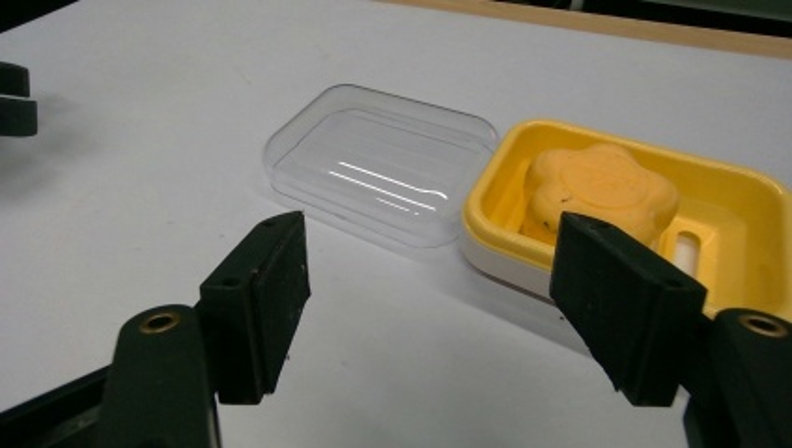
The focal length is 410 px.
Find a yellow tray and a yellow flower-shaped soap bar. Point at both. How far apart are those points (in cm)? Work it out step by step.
Yellow tray: at (733, 221), depth: about 19.4 cm
Yellow flower-shaped soap bar: at (593, 182), depth: about 17.4 cm
Offset across the image: about 7.9 cm
Depth offset = 19.4 - 17.4 = 2.0 cm
Distance = sqrt(offset across the image^2 + depth offset^2) = sqrt(7.9^2 + 2.0^2) = 8.1 cm
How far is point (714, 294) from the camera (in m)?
0.178
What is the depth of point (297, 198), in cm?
24.4
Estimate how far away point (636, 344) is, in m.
0.072
